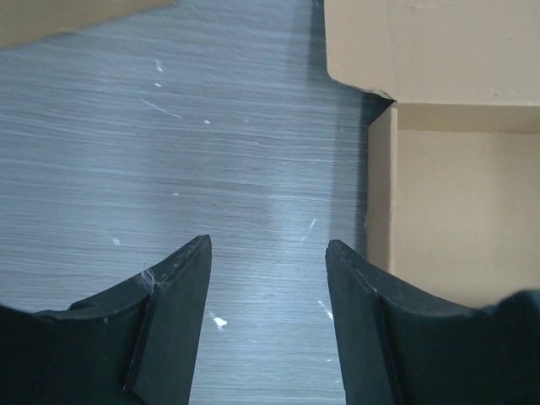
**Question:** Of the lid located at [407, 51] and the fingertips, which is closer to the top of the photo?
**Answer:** the lid located at [407, 51]

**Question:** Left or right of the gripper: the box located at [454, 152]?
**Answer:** right

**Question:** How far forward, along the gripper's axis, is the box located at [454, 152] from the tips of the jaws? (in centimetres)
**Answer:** 16.7

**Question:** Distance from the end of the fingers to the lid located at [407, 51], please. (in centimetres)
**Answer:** 24.3

